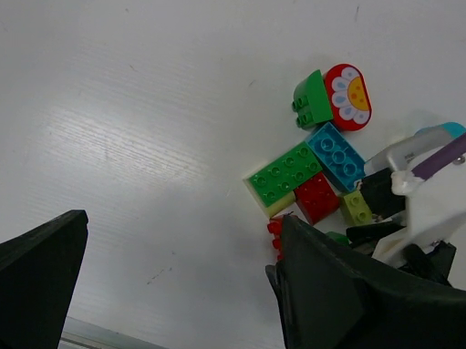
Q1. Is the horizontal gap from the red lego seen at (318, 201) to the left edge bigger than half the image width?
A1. yes

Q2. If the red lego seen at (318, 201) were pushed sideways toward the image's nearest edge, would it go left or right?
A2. right

